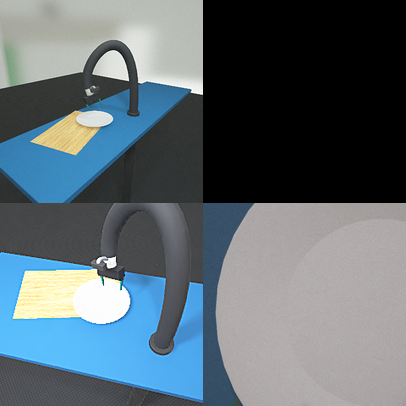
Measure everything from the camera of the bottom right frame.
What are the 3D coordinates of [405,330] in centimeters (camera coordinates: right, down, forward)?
(7.2, 1.8, 18.7)

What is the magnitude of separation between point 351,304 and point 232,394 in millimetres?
128

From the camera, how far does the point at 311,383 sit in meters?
0.204

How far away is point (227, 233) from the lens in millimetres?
228

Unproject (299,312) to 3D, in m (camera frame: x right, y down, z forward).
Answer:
(-0.004, 0.006, 0.207)

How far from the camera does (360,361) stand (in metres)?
0.195

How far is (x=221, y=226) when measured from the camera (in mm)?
229

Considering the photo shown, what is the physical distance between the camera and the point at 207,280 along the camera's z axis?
0.763 feet

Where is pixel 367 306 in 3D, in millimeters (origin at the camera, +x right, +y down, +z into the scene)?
(47, 2, 194)

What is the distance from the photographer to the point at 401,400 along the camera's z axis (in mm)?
188

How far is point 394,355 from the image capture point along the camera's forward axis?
0.189 m

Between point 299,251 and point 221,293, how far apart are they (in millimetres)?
70

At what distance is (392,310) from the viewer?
189mm

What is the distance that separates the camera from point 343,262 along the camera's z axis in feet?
0.650
